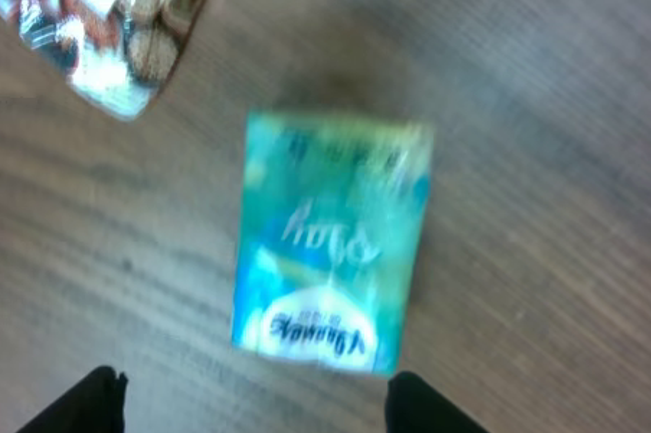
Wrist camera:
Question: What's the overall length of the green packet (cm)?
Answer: 7 cm.

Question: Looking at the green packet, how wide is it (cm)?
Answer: It measures about 5 cm.

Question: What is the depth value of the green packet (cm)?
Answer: The depth is 12 cm.

